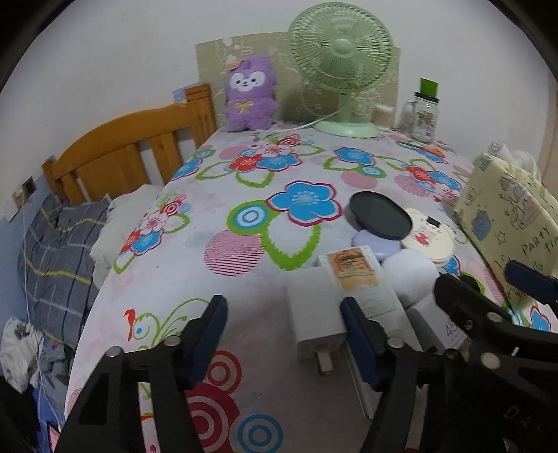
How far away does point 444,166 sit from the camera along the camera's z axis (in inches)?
13.36

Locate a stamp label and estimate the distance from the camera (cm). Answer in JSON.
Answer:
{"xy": [354, 275], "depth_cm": 14.1}

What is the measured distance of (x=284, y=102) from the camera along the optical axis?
1.708 ft

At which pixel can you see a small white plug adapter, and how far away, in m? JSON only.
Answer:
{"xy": [310, 314], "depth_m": 0.111}

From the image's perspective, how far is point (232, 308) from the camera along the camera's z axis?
0.151 metres

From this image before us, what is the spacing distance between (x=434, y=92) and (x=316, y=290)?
0.609 meters

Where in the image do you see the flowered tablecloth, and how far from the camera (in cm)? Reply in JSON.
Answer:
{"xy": [244, 279], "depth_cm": 16.9}

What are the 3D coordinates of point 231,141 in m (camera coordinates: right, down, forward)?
(-0.110, -0.225, 0.428)

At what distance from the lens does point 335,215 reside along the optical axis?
22.2cm

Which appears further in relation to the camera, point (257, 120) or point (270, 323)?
point (257, 120)

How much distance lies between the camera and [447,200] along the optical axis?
24.5cm

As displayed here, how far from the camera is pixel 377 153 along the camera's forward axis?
35.6 centimetres

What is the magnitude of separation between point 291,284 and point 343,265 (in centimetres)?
4.4

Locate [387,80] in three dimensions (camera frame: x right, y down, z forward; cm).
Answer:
(31.8, -48.9, 44.5)

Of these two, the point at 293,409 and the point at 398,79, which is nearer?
the point at 293,409

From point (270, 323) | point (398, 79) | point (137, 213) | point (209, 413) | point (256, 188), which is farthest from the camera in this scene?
point (398, 79)

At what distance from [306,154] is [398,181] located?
162mm

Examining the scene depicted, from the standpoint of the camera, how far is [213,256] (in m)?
0.188

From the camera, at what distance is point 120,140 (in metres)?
0.516
